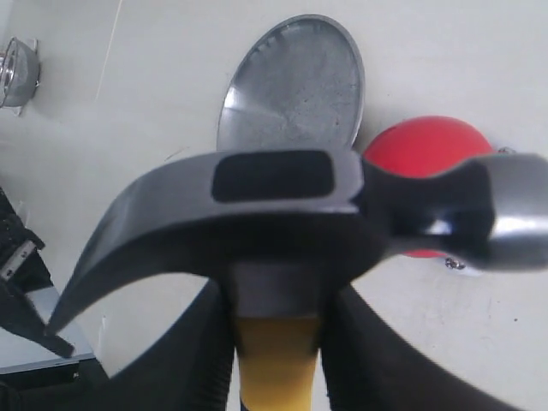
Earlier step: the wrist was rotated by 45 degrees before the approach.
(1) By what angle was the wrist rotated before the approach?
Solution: The wrist was rotated by 45 degrees before the approach.
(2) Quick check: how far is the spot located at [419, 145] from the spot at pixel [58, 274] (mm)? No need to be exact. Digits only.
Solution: 807
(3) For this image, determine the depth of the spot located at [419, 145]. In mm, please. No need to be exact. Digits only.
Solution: 251
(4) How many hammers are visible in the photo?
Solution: One.
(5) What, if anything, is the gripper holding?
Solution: The gripper is holding a hammer.
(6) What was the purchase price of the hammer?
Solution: Cannot be determined from the photo.
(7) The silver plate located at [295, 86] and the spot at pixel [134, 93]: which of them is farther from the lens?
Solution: spot at pixel [134, 93]
